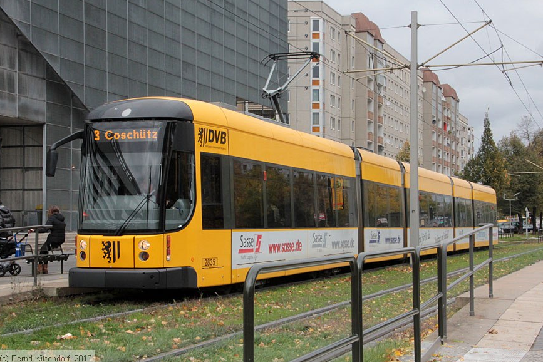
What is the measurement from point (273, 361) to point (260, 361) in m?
0.13

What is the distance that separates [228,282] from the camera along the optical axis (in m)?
12.1

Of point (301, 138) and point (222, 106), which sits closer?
point (222, 106)

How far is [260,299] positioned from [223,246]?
26.9 ft

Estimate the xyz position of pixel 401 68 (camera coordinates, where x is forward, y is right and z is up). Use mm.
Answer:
(22531, 3990, 3460)

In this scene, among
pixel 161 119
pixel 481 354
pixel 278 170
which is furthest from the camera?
pixel 278 170

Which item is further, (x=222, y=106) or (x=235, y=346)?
(x=222, y=106)

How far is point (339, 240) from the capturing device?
1721cm

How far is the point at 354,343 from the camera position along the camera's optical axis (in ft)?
16.8

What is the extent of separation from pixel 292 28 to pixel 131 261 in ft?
221

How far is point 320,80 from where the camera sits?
75.8m

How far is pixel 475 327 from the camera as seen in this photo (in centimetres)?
878

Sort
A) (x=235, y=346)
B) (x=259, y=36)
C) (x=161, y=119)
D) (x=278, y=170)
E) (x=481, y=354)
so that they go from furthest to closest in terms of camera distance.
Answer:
(x=259, y=36) → (x=278, y=170) → (x=161, y=119) → (x=481, y=354) → (x=235, y=346)

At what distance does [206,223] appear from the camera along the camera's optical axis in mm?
11645

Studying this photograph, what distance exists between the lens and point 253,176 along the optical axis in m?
13.2

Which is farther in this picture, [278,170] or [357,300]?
[278,170]

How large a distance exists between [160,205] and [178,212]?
0.33 m

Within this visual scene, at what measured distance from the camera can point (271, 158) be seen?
549 inches

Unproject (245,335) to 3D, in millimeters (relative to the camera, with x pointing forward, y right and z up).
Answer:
(3641, -128, -767)

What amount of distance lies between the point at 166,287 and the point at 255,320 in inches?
289

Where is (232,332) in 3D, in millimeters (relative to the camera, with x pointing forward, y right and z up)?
(4789, -258, -993)

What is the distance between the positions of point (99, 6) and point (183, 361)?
33.5 metres

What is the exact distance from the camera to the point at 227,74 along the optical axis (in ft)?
155
